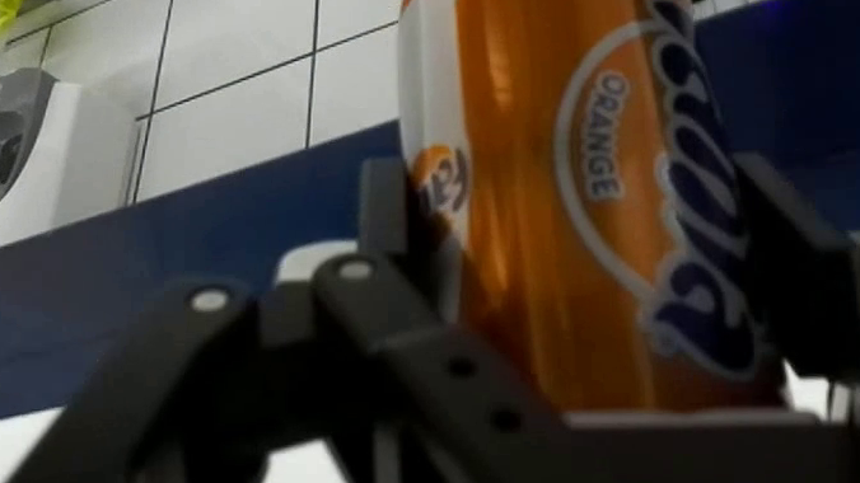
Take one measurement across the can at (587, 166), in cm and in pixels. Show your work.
Real size ≈ 4.9 cm
Endpoints: (422, 205), (725, 135)
Size in the image = sqrt((725 - 422)^2 + (205 - 135)^2) = 311 px
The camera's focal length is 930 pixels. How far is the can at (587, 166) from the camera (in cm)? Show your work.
Depth = focal length * real size / size in the image = 930 * 4.9 / 311 = 14.7 cm
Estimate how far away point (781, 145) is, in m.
0.233
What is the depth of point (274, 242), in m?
0.292
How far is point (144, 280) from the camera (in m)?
0.312
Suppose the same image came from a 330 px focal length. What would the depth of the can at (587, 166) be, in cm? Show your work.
Depth = focal length * real size / size in the image = 330 * 4.9 / 311 = 5.2 cm
